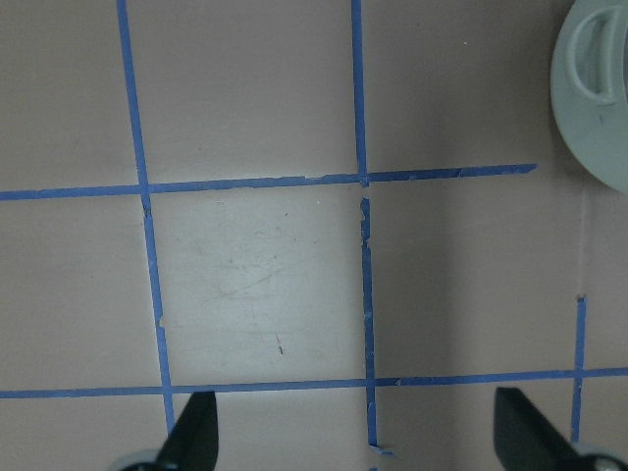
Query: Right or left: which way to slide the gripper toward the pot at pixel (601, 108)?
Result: right
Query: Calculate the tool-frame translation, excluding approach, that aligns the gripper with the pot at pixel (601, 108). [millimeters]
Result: right by 220, then up by 140
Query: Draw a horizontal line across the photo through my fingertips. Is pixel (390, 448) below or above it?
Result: below
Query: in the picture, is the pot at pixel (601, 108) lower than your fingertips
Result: no
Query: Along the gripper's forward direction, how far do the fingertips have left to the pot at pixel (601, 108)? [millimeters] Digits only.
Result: 224
